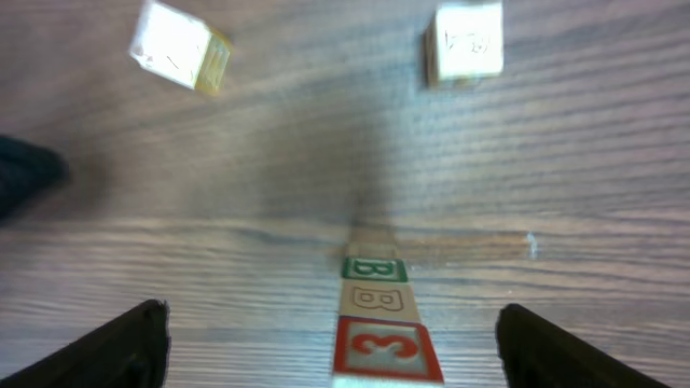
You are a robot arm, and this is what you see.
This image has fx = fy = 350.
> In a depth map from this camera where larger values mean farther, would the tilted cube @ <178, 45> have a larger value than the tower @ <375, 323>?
yes
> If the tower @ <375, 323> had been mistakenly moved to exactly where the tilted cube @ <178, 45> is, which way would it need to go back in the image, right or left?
right
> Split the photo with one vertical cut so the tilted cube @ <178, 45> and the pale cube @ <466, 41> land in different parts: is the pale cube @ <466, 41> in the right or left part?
right
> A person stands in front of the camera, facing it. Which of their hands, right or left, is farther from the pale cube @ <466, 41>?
right
